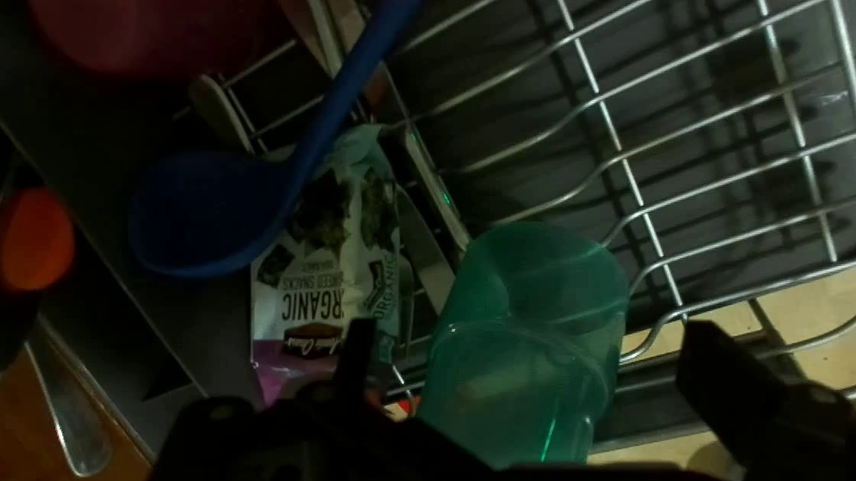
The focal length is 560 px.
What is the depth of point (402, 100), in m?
0.306
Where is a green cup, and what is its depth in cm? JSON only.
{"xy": [529, 328], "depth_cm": 23.0}
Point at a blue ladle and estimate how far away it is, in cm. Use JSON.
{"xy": [213, 205], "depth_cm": 28.1}
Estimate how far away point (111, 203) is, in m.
0.259
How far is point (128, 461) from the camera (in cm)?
31.4
